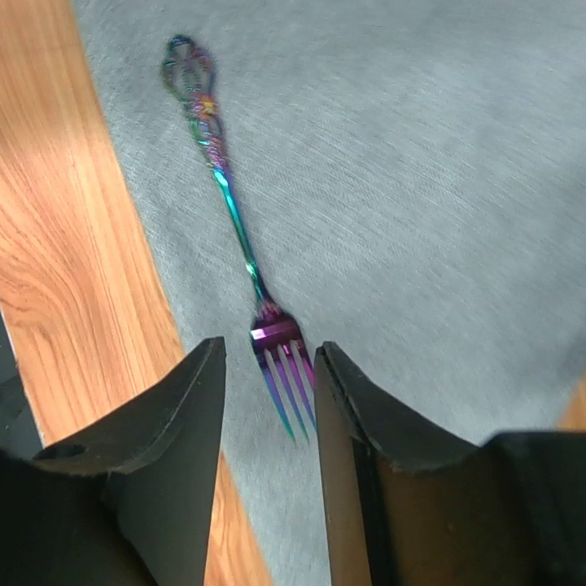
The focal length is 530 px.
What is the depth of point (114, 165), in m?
0.255
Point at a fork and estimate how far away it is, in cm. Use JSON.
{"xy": [187, 74], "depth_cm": 25.2}
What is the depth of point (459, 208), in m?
0.275
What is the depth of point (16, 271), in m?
0.255
